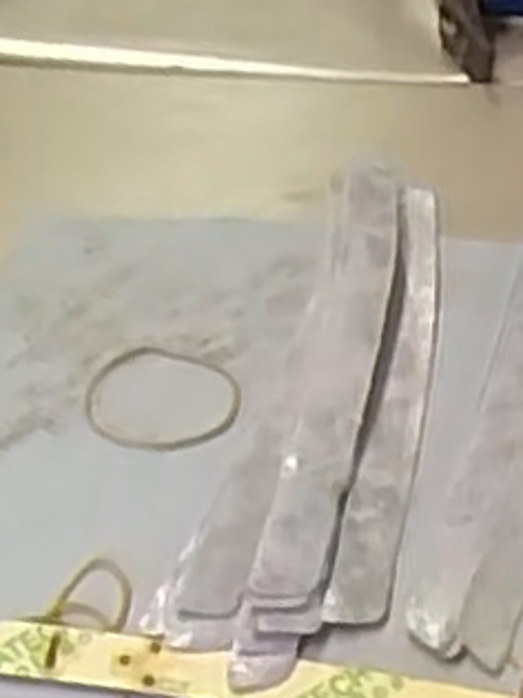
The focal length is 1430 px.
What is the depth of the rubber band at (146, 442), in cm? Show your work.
Opposite edges: (84, 398), (241, 398)
Actual size: about 5.3 cm
Size in pixels = 241 - 84 = 157 px
Distance from the camera = focal length * actual size / size in pixels = 1430 * 5.3 / 157 = 48.3 cm
